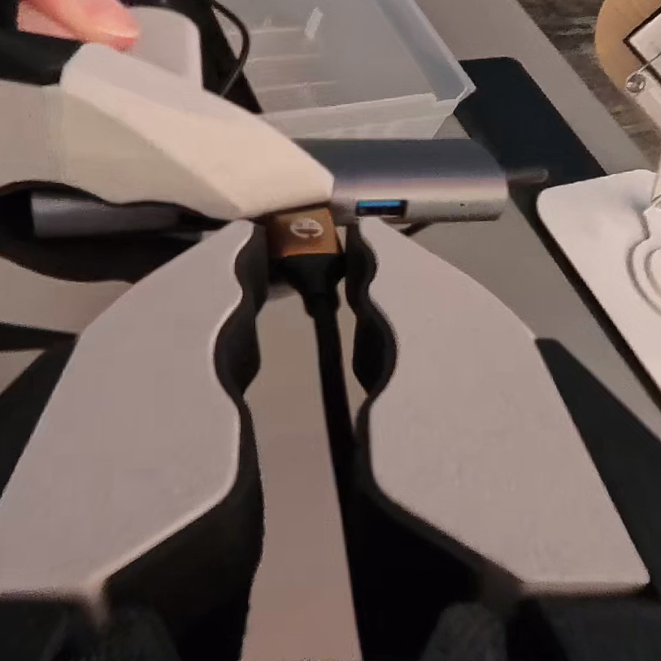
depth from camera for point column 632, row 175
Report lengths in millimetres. The camera is 590 mm from point column 632, row 175.
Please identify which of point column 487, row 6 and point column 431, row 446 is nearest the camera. The closer one is point column 431, row 446.
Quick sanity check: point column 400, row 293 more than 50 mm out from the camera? Yes.
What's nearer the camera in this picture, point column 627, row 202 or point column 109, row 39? The nearer one is point column 109, row 39.
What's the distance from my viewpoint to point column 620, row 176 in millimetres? Depth: 585 mm.
